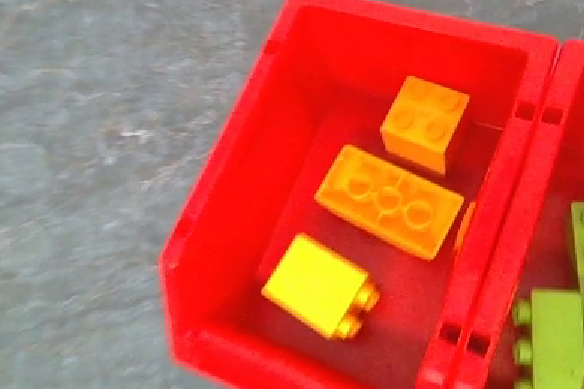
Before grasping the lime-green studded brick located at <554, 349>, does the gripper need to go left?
No.
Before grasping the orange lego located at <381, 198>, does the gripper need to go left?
No.
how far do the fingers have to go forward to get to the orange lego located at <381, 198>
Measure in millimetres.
Projected onto the approach axis, the distance from the fingertips to the orange lego located at <381, 198> comes to 174 millimetres.
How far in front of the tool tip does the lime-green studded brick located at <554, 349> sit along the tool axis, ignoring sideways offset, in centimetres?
Ignoring sideways offset, the lime-green studded brick located at <554, 349> is ahead of the fingertips along the tool axis by 10.2 centimetres.
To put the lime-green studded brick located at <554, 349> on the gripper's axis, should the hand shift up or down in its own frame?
To aim directly at the lime-green studded brick located at <554, 349>, the end effector must shift, in its own frame, down.
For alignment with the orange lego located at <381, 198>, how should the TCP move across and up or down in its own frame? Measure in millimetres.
In gripper coordinates, pointing the fingers straight at the orange lego located at <381, 198> calls for a shift of 44 millimetres to the right and 72 millimetres down.
